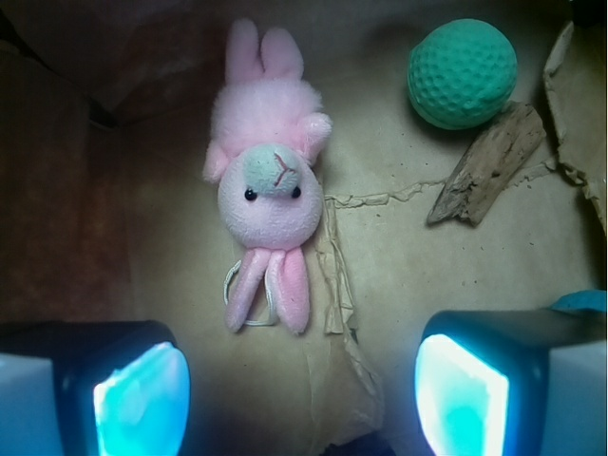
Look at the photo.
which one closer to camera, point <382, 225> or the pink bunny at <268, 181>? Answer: pink bunny at <268, 181>
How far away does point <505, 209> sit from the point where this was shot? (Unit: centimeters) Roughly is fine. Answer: 13
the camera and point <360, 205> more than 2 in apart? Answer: yes
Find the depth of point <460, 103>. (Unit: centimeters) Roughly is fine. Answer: 11
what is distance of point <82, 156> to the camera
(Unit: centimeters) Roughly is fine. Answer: 12
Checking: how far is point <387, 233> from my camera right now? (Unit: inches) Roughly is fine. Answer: 5
